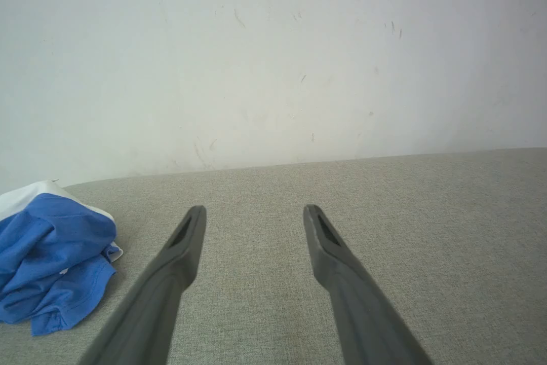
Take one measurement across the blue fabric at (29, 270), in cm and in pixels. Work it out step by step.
True span ≈ 10.6 cm
Endpoints: (29, 203), (29, 318)
Span in the image = 318 - 203 = 115 px
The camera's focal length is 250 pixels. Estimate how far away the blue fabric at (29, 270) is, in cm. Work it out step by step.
Depth = focal length * true span / span in the image = 250 * 10.6 / 115 = 23.0 cm
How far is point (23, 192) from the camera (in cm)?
25.2
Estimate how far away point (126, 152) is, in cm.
57.0
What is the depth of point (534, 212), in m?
0.286
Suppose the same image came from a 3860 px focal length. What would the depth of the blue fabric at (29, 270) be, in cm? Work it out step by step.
Depth = focal length * true span / span in the image = 3860 * 10.6 / 115 = 355.8 cm
